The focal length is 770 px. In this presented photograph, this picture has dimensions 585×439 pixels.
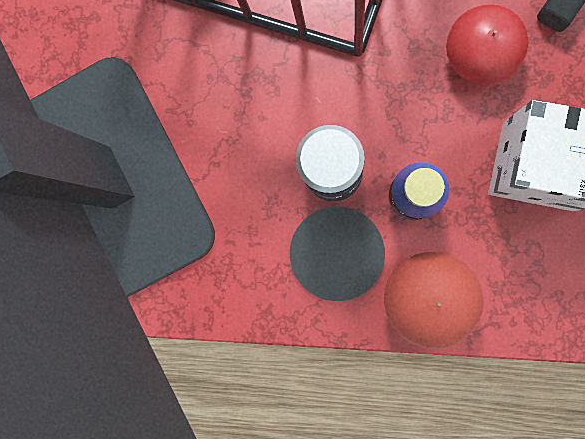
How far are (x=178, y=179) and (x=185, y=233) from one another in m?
0.052

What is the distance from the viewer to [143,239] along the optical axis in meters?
0.731

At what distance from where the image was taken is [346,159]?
0.594 meters

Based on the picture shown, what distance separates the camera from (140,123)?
0.734 metres

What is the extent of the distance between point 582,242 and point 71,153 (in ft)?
1.492

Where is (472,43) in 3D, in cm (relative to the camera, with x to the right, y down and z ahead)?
(15.2, -15.0, 66.3)

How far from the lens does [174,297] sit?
0.737 metres

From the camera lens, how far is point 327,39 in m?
0.719

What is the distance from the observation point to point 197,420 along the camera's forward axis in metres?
1.534

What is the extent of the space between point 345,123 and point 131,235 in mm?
231

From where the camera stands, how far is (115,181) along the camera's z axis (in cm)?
69.0

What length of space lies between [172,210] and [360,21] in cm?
25.3

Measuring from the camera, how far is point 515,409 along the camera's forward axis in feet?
4.885

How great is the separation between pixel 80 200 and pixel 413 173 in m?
0.274

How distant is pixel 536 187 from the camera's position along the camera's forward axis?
60.0cm

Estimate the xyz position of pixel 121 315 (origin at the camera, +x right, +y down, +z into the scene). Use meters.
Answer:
(-0.137, 0.077, 0.608)

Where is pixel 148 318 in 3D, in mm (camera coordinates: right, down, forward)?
(-140, 96, 738)
